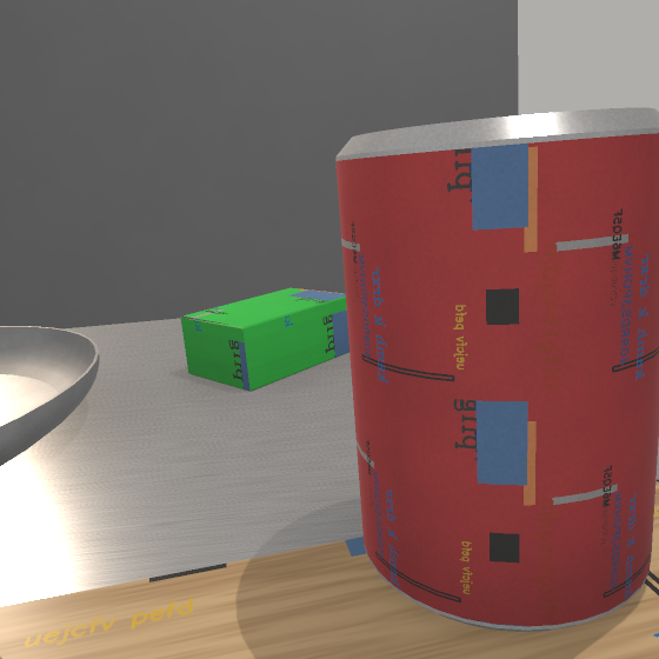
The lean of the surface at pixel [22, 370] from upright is 62 degrees.
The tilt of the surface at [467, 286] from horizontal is 90 degrees.
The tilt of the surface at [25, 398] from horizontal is 0 degrees.
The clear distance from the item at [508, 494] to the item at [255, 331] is 0.126 meters.
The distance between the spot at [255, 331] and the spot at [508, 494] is 0.195 meters.
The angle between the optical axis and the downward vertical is 75 degrees.
